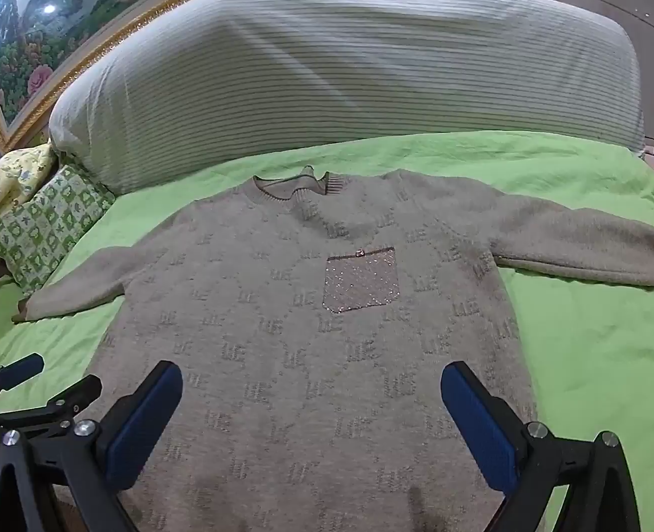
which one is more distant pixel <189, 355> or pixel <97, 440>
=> Pixel <189, 355>
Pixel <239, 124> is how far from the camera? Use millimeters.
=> ~492 millimetres
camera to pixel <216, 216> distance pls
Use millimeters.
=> ~405 millimetres
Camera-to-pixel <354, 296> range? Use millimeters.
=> ~259 millimetres
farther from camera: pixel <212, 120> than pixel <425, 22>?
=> Yes
